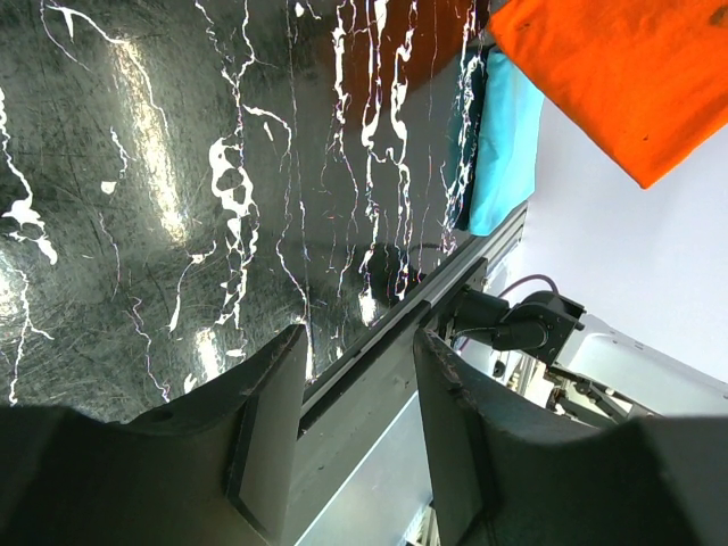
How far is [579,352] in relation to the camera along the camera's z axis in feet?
1.611

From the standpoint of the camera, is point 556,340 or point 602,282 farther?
point 602,282

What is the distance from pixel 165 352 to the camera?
0.225m

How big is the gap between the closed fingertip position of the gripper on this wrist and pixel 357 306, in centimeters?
23.2

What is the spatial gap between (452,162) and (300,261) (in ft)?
0.780

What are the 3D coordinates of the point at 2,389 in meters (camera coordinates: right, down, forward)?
(-0.137, 0.043, 0.166)

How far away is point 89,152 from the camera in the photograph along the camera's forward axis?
0.549 ft

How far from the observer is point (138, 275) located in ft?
0.655

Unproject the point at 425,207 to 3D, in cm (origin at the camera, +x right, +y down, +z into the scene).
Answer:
(6.0, -6.9, 43.9)

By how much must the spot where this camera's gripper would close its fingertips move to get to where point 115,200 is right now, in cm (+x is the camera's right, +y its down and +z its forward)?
(-10.1, -5.1, 3.2)

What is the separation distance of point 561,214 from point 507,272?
13.7 cm

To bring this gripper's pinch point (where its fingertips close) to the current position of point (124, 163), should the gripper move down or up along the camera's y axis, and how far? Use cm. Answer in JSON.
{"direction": "up", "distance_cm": 6.6}

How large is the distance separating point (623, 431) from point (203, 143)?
210mm

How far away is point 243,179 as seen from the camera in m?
0.235

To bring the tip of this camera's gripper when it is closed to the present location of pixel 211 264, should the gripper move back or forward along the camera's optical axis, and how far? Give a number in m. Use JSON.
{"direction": "forward", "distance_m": 0.084}

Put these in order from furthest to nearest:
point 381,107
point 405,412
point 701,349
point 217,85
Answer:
point 701,349 > point 405,412 > point 381,107 > point 217,85

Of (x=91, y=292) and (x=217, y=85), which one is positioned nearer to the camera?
(x=91, y=292)

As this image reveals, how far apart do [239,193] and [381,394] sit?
30.6cm

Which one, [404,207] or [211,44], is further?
[404,207]

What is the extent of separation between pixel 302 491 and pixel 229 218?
26.9 centimetres

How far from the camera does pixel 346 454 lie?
44.4cm

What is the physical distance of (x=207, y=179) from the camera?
0.707 ft

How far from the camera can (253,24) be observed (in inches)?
8.30

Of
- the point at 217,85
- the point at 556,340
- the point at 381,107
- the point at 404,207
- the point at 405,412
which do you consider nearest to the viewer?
the point at 217,85

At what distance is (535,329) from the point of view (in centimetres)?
50.5

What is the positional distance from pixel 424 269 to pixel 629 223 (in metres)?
0.445

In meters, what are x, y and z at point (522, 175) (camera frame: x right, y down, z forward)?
(0.212, -0.137, 0.596)
